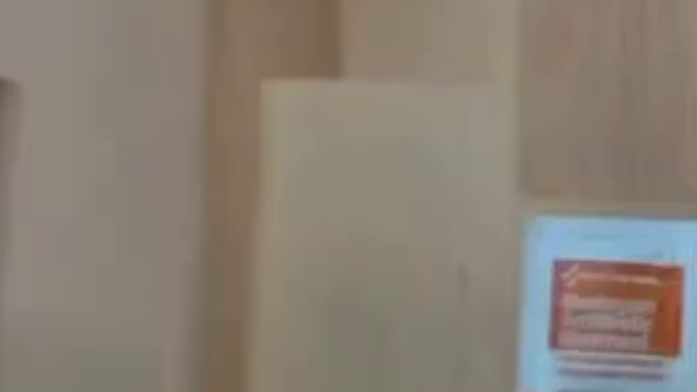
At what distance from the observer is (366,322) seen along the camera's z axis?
0.147m

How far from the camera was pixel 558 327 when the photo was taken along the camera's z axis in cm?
13.9

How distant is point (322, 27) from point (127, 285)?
56mm

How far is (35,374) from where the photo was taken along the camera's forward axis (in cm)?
15.9

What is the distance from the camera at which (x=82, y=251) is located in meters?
0.162

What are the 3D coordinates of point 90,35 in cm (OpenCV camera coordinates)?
(-4.4, -2.8, 16.9)

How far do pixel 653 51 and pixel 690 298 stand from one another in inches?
1.74

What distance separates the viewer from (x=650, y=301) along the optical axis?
0.446ft

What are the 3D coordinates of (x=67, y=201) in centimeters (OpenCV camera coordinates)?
(-4.8, 0.1, 16.4)

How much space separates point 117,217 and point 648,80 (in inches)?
3.78

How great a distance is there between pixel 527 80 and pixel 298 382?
66mm

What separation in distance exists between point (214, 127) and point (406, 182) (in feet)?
0.117

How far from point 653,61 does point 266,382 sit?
8.7cm

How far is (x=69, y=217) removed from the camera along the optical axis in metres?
0.163

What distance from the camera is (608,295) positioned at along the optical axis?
0.138 meters

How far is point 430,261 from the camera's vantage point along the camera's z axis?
14.7 centimetres

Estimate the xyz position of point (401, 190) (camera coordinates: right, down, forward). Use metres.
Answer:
(0.010, -0.001, 0.150)

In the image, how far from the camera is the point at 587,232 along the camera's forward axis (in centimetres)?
14.1
